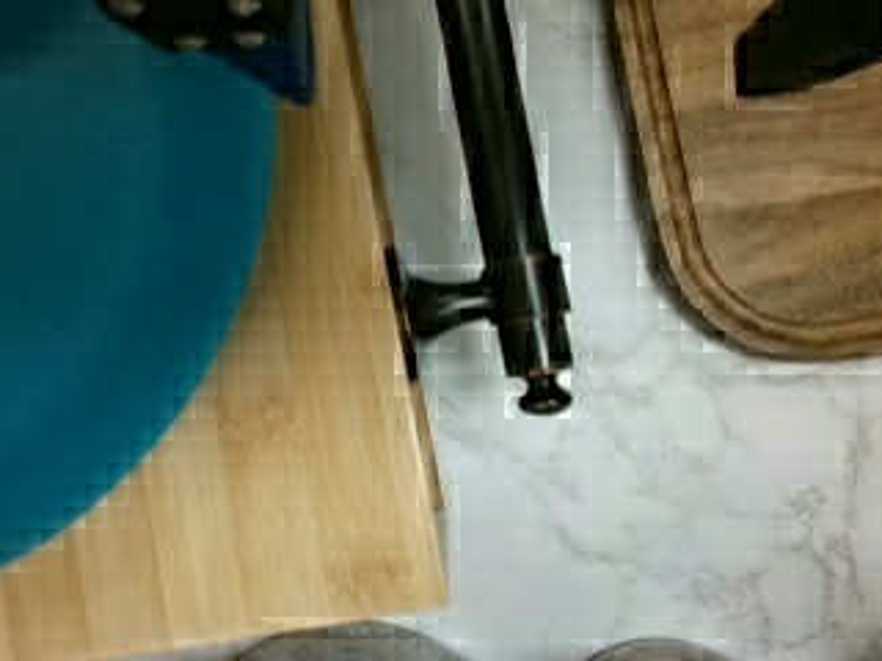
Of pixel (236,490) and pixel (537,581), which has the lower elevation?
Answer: The one that's lower is pixel (537,581).
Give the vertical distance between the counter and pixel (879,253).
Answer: Pixel (879,253) is 1.6 cm above the counter.
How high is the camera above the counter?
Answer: The lens's height over the counter is 35.4 cm.
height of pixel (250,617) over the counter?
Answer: Measured up from the counter, pixel (250,617) is at 13.0 cm.
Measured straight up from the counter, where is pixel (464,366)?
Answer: Measured up from the counter, pixel (464,366) is at 0.0 cm.
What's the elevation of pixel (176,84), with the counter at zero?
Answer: Relative to the counter, the height of pixel (176,84) is 14.4 cm.
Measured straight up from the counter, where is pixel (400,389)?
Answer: Pixel (400,389) is 13.0 cm above the counter.
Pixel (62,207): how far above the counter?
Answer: Measured up from the counter, pixel (62,207) is at 13.6 cm.
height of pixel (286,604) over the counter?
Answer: Pixel (286,604) is 13.1 cm above the counter.
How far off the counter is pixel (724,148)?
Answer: Pixel (724,148) is 1.5 cm above the counter.
